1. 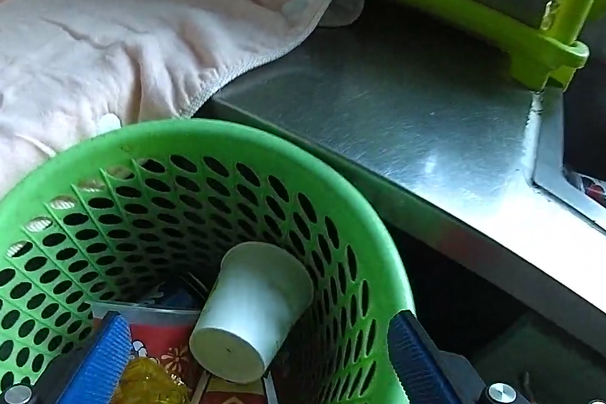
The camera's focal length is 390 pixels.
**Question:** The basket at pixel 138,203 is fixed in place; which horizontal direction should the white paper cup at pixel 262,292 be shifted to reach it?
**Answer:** Left.

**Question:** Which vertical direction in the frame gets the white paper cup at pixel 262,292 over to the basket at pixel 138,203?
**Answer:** Up.

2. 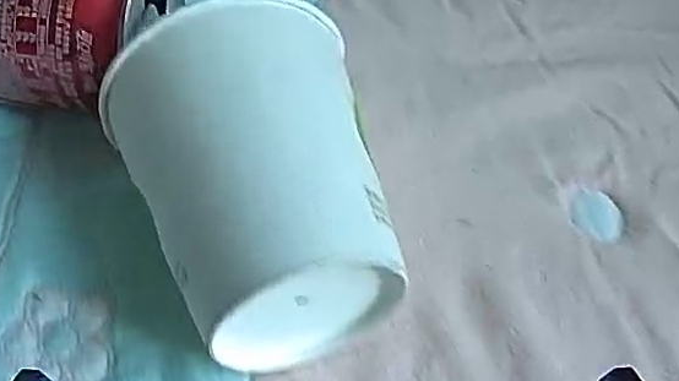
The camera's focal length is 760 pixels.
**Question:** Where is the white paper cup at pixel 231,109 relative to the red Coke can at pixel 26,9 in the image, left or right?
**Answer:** Right.

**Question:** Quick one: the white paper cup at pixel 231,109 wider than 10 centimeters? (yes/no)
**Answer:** No.

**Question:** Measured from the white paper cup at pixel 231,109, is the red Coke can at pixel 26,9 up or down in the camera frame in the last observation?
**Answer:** Up.

